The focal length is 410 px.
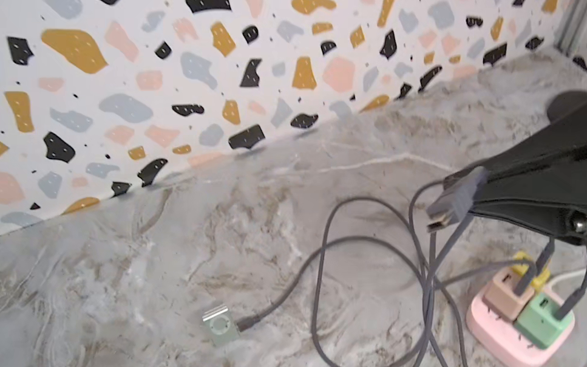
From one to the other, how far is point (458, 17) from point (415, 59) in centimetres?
9.1

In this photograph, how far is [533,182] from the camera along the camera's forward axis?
0.18 meters

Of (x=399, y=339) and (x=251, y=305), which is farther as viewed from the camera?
(x=251, y=305)

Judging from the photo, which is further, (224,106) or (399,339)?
(224,106)

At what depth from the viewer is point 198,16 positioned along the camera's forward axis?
570 millimetres

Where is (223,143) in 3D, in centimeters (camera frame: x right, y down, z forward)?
(-10.5, -5.4, 68.9)

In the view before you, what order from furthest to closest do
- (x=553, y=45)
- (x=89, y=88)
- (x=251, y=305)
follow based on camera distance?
(x=553, y=45), (x=89, y=88), (x=251, y=305)

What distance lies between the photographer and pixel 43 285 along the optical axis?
545 millimetres

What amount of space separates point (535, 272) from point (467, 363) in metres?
0.12

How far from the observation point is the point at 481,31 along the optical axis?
754 millimetres

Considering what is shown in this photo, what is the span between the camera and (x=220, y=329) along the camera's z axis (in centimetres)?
45.5

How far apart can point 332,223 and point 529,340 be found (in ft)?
0.92

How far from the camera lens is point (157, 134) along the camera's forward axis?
63.7cm

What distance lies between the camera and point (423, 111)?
0.71 m

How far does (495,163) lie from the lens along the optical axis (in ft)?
0.64

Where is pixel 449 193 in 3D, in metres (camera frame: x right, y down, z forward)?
(0.082, 0.005, 0.208)

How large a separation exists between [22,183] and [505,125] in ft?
2.34

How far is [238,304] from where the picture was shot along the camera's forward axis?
495 millimetres

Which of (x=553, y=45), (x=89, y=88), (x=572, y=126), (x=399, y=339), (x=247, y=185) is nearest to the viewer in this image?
(x=572, y=126)

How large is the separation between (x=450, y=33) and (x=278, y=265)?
49.2 cm

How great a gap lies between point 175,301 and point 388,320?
259mm

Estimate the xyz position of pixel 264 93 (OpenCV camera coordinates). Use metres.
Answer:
(-0.038, -0.122, 0.665)

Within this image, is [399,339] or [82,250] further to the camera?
[82,250]
